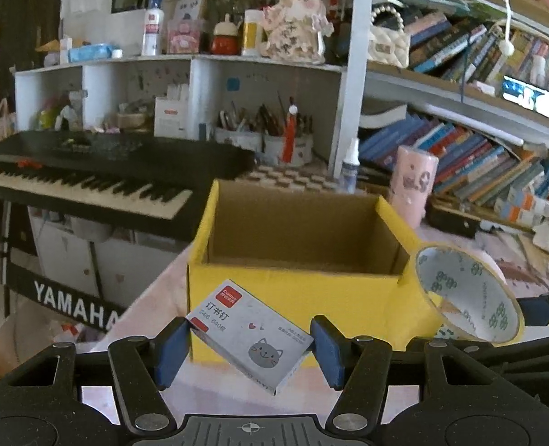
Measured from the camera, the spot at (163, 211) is 0.591 m away.
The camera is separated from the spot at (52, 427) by 0.047 m.
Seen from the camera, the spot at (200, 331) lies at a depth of 0.138 m.
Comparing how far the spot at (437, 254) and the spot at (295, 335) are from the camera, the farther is the spot at (437, 254).
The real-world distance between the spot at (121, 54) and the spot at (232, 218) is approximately 0.747 m.
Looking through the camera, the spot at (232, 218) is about 0.466 m away.
